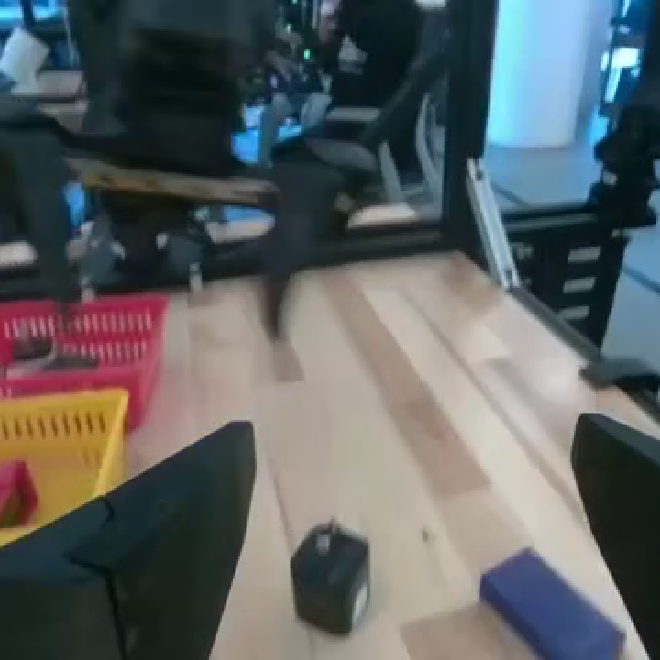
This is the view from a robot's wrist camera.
Operator: Rotate the picture 270 degrees clockwise. Does the blue block @ column 547, row 602 end up above or below the black cube @ column 330, row 572?
Robot: Above
Operator: To drag the black cube @ column 330, row 572 away from the blue block @ column 547, row 602, should I pull it rightward in the picture?
Robot: No
